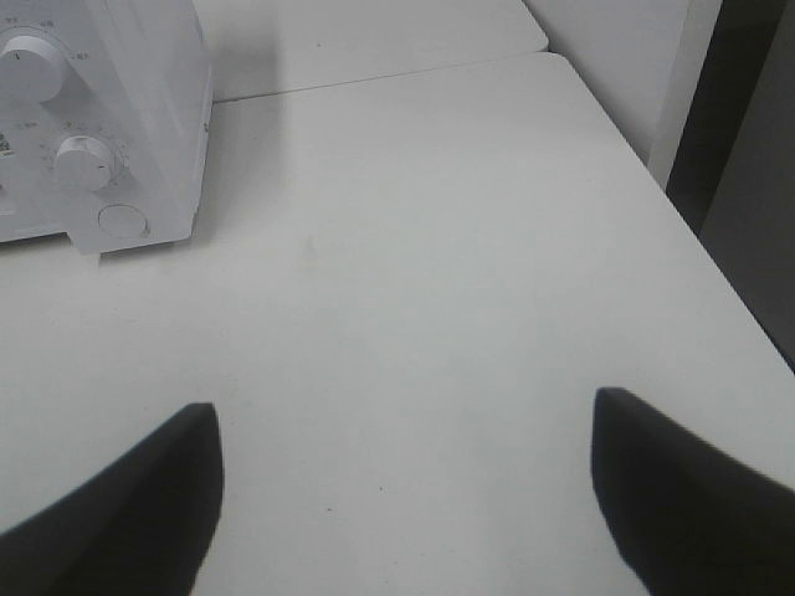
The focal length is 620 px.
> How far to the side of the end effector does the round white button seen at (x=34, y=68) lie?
It comes to 21.9 centimeters to the left.
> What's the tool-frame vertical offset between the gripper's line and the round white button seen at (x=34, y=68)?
5.4 centimeters up relative to the gripper axis.
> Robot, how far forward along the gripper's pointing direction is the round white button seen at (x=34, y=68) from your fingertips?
About 31.3 centimeters.
